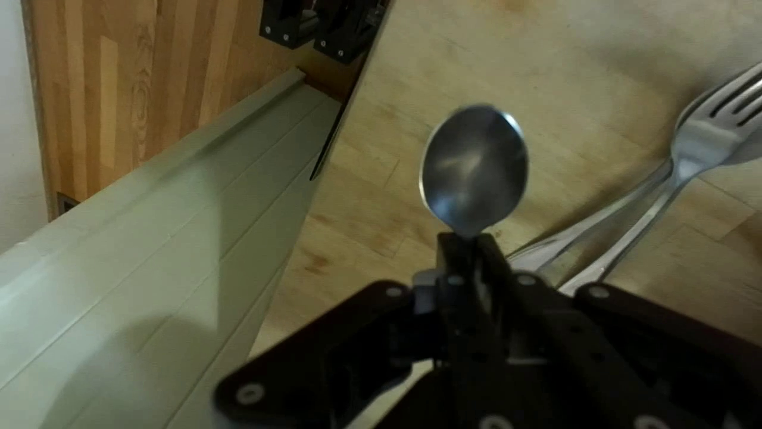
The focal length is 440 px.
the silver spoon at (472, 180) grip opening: 4 cm
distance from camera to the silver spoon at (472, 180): 16 cm
